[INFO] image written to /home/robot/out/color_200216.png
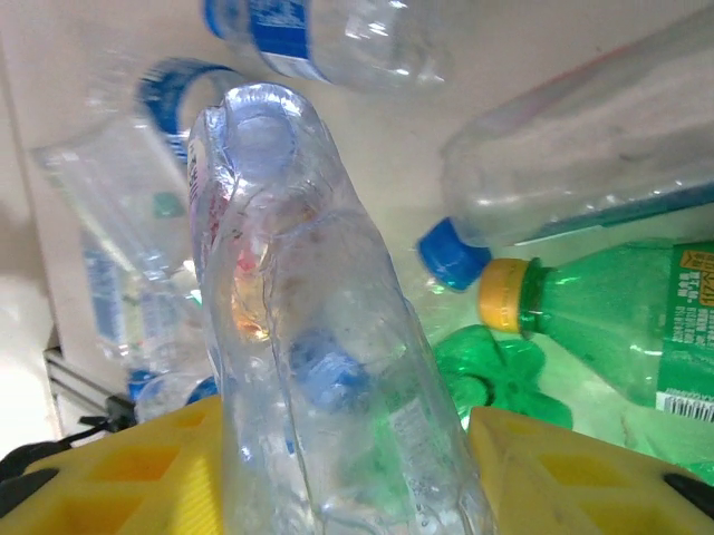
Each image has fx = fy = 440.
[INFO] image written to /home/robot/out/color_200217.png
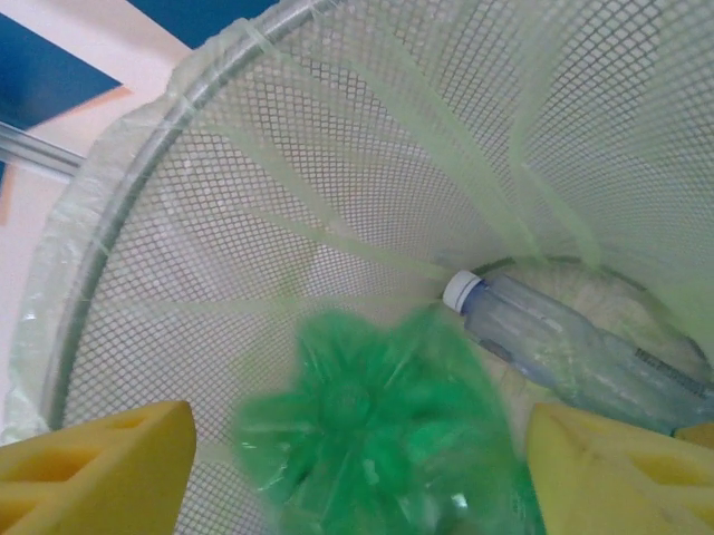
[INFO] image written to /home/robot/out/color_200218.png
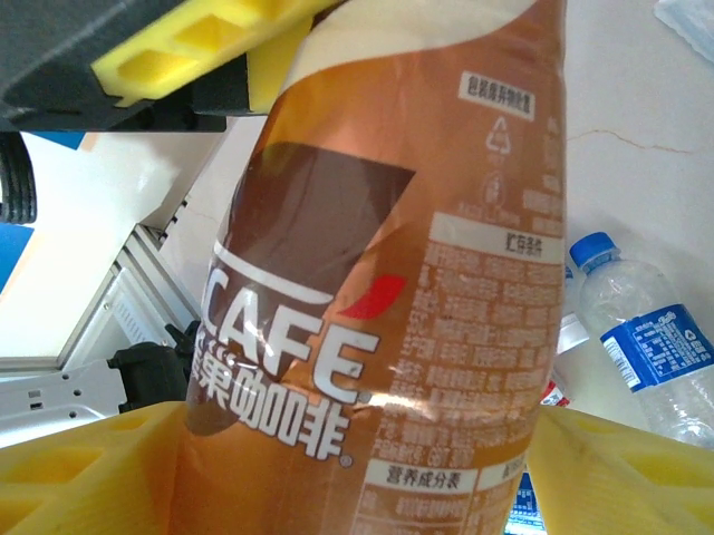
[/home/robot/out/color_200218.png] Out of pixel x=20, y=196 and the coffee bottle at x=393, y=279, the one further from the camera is pixel x=20, y=196.
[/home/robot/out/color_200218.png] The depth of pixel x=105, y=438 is 74 mm.
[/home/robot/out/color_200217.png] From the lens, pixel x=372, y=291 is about 299 mm away.
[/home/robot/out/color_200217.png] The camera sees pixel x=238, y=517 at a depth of 208 mm.
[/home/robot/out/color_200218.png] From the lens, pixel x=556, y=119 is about 63 mm away.
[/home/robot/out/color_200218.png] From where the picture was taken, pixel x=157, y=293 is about 621 mm away.
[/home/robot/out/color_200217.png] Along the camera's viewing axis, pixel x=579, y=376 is 280 mm out.
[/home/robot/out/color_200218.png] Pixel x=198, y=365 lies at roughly 68 mm from the camera.
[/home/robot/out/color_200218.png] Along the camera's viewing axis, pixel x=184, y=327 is 581 mm out.
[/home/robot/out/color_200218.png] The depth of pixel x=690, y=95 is 336 mm.
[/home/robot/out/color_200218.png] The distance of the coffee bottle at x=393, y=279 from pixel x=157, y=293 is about 635 mm.
